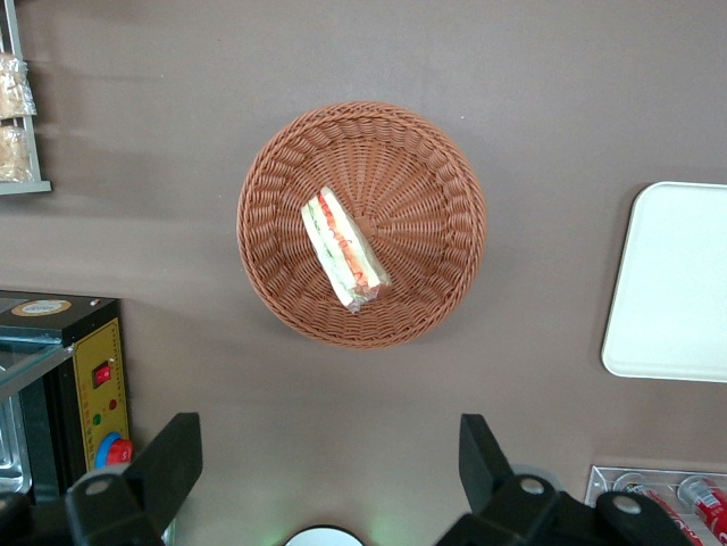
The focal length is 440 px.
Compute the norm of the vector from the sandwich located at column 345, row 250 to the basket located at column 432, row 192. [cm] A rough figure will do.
About 14 centimeters
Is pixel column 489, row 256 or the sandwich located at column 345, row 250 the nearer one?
The sandwich located at column 345, row 250
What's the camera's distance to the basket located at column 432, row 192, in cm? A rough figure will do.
About 55 centimeters
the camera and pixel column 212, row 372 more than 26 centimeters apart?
Yes
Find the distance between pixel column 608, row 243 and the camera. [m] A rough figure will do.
About 0.57 meters
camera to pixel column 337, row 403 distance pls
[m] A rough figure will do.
About 0.64 meters
